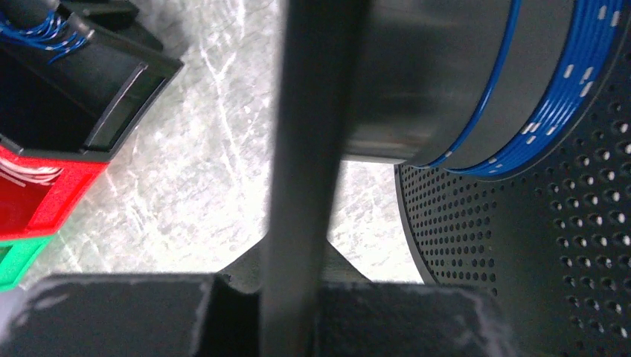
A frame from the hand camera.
Range to the black perforated plastic spool seen at (521, 245)?
Options: 0.17 metres | 0.31 metres | 0.09 metres
0.09 metres
What is the distance between the camera and the surface at (409, 88)?
Options: 0.07 metres | 0.04 metres
0.07 metres
How far away from the viewer does the surface at (35, 35) sit?
Options: 0.26 metres | 0.55 metres
0.26 metres
Which of these two is further from the camera: the surface at (143, 54), the surface at (528, 169)?
Options: the surface at (528, 169) | the surface at (143, 54)
the surface at (143, 54)
